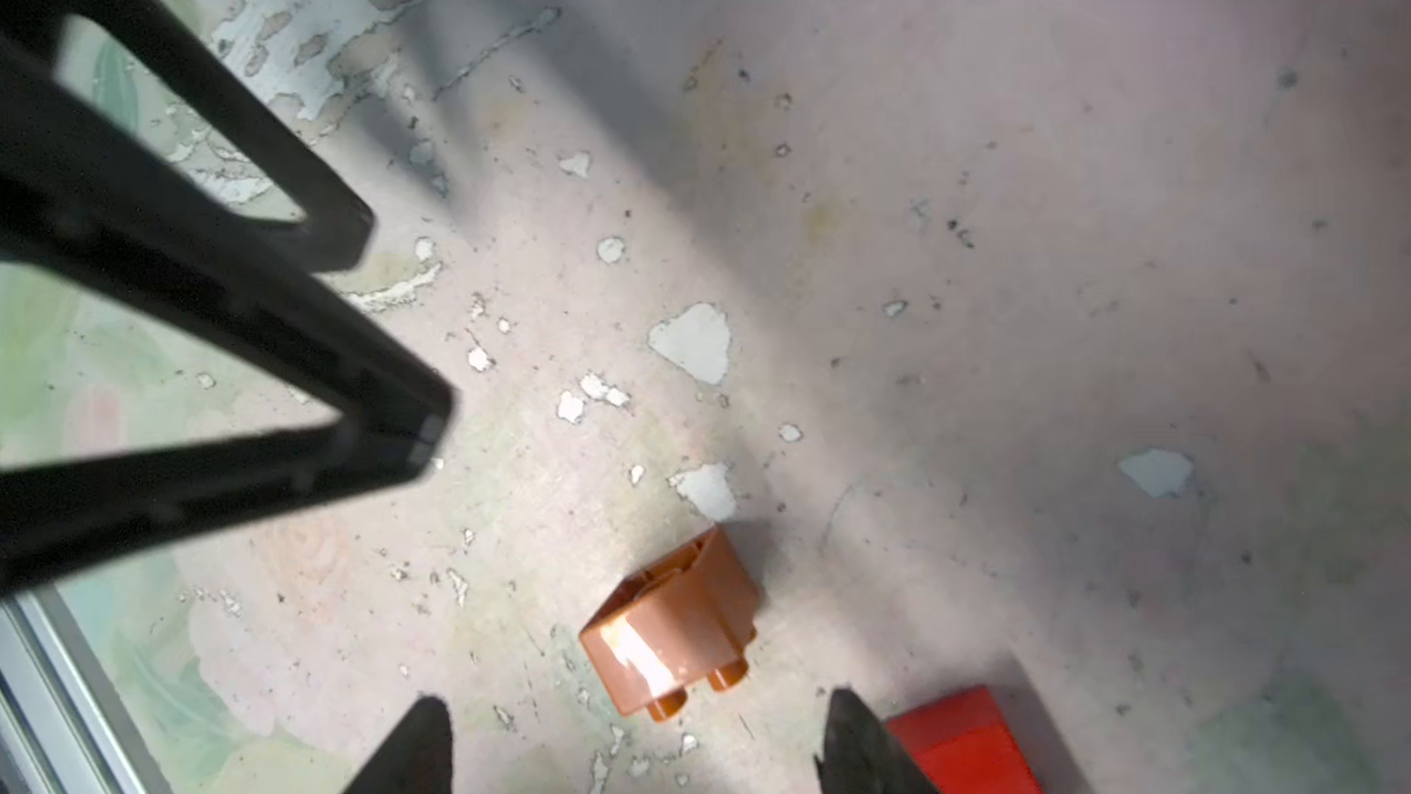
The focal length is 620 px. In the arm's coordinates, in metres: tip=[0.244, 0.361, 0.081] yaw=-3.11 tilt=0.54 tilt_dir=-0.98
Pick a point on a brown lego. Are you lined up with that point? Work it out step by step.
Brown lego: at (668, 635)
Spot straight below the gripper: (675, 615)
Gap right in the image ≈ -0.002 m
Gap up in the image ≈ -0.004 m
Image right, in the arm's axes = (cos(yaw), sin(yaw)) = (cos(-3.11), sin(-3.11)) = (-1.000, -0.032)
Image up, in the arm's axes = (-sin(yaw), cos(yaw)) = (0.032, -1.000)
Move = gap right * image right + gap up * image up = -0.002 * (-1.000, -0.032) + (-0.004) * (0.032, -1.000) = (0.002, 0.004) m
Goal = tip + move = (0.244, 0.361) + (0.002, 0.004) = (0.246, 0.365) m
Length of the move = sqrt(0.002^2 + 0.004^2) = 0.004 m
Lined up (within 0.02 m)? 0.004 < 0.02, so yes
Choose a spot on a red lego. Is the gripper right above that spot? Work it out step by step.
Red lego: at (954, 734)
Spot straight below the gripper: (675, 615)
Gap right in the image ≈ 0.056 m
Gap up in the image ≈ -0.023 m
Image right, in the arm's axes = (cos(yaw), sin(yaw)) = (cos(-3.11), sin(-3.11)) = (-1.000, -0.032)
Image up, in the arm's axes = (-sin(yaw), cos(yaw)) = (0.032, -1.000)
Move = gap right * image right + gap up * image up = 0.056 * (-1.000, -0.032) + (-0.023) * (0.032, -1.000) = (-0.057, 0.021) m
Goal = tip + move = (0.244, 0.361) + (-0.057, 0.021) = (0.187, 0.382) m
Length of the move = sqrt((-0.057)^2 + 0.021^2) = 0.061 m
Lined up (within 0.02 m)? 0.061 >= 0.02, so no
